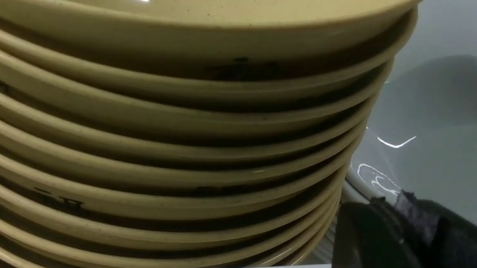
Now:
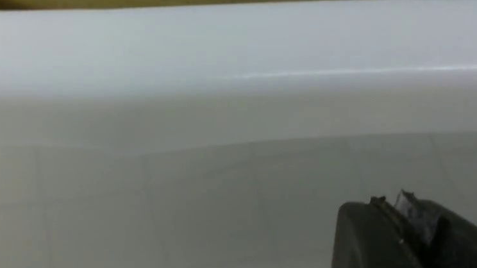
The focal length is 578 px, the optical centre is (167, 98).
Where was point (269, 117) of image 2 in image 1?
out of view
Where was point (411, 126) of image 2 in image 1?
out of view
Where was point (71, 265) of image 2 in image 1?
out of view
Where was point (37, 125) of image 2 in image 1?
out of view
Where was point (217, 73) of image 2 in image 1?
out of view
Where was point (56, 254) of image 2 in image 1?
out of view
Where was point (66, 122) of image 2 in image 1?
out of view
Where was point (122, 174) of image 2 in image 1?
out of view
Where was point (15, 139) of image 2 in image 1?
out of view
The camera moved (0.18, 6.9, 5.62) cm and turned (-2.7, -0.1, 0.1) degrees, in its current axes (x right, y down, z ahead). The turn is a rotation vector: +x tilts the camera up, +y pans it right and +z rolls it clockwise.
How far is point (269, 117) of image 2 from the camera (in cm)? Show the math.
Match in image 1: out of view, so can't triangulate
Depth by eye ≈ 12.3 cm
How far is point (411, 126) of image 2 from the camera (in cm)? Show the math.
Match in image 1: out of view, so can't triangulate
Depth by eye ≈ 13.0 cm
